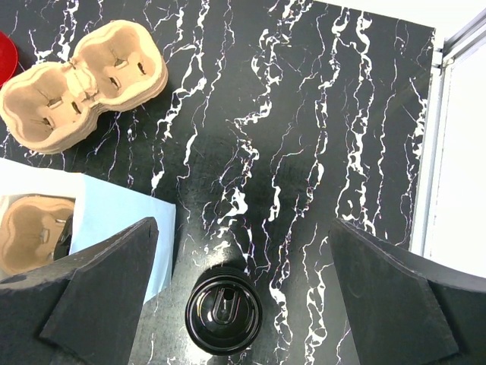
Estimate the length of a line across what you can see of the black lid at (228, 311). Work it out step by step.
Physical span ≈ 8.6 cm
Edge pixels: (186, 311), (261, 311)
Span in pixels = 261 − 186 = 75 px
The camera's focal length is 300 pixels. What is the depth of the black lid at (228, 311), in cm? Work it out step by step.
Depth = focal length × physical span / span in pixels = 300 × 8.6 / 75 = 34.4 cm
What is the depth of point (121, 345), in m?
0.11
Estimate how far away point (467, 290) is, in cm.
5.8
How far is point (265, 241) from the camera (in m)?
0.43
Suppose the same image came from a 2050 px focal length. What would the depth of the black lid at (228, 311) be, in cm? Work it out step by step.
Depth = focal length × physical span / span in pixels = 2050 × 8.6 / 75 = 235.1 cm
